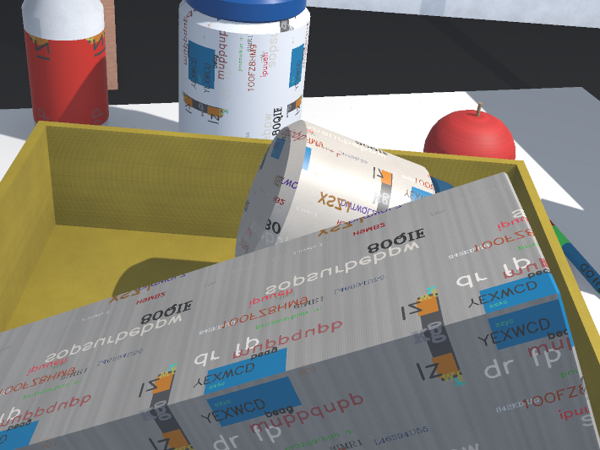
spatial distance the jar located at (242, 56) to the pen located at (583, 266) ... 10.3 inches
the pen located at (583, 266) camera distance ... 21.3 inches
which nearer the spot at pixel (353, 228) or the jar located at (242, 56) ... the spot at pixel (353, 228)
